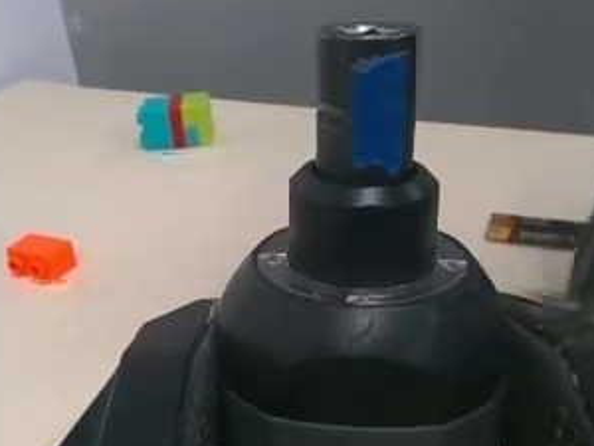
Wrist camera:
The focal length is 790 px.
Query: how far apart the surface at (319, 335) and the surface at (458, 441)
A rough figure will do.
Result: 2 centimeters
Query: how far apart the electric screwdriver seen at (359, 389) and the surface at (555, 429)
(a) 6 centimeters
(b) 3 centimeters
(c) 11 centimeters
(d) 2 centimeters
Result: d
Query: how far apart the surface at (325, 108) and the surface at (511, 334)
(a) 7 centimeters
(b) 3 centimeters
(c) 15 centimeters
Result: b
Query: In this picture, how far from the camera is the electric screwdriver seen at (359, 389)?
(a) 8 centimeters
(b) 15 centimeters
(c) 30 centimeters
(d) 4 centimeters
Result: a
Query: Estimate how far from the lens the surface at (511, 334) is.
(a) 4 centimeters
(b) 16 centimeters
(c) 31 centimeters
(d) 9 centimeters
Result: d
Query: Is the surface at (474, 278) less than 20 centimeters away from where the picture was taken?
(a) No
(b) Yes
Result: b
